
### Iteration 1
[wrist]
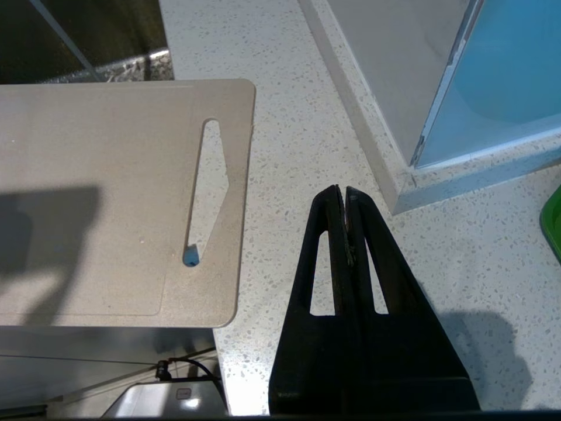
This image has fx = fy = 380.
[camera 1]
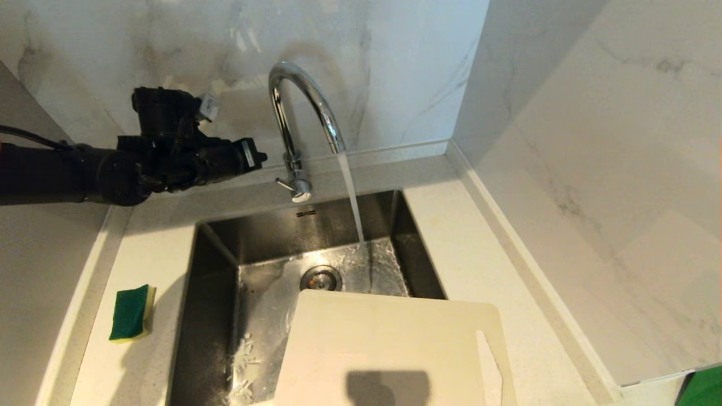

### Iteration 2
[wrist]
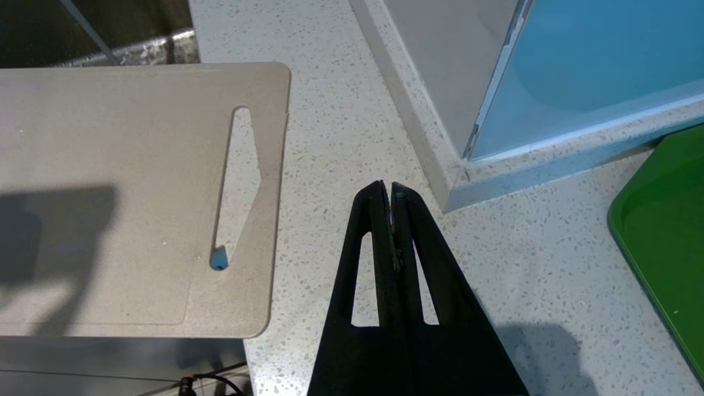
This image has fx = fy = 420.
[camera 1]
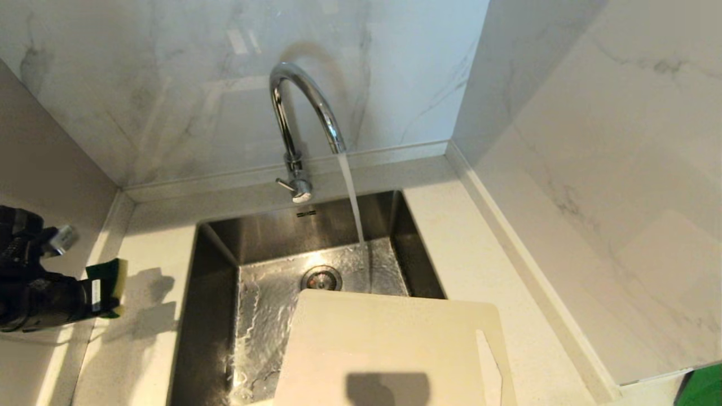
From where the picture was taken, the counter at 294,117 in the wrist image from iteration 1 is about 387 millimeters away.
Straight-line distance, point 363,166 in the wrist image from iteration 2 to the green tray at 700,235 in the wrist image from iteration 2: 267 millimeters.
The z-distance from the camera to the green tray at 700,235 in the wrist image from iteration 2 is 324 millimeters.
